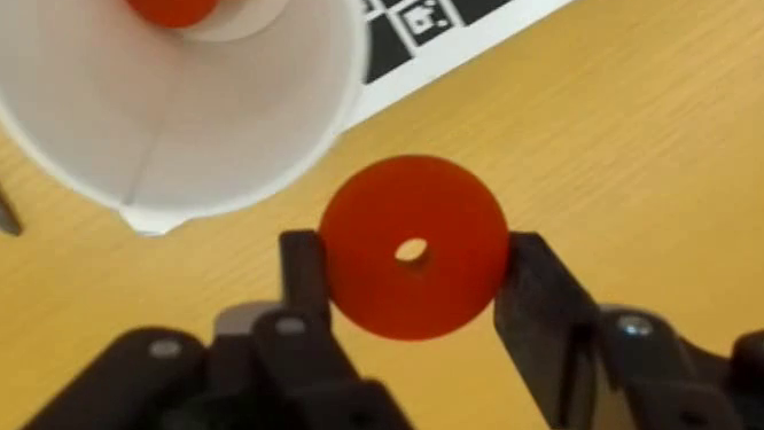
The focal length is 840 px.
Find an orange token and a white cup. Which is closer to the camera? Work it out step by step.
Orange token: pixel (412, 227), depth ~ 16.1 cm
White cup: pixel (178, 122), depth ~ 24.8 cm
Compare the depths: 16.1 < 24.8
Closer to the camera: orange token
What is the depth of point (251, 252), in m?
0.367
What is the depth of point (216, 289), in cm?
37.7
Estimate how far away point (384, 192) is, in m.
0.159
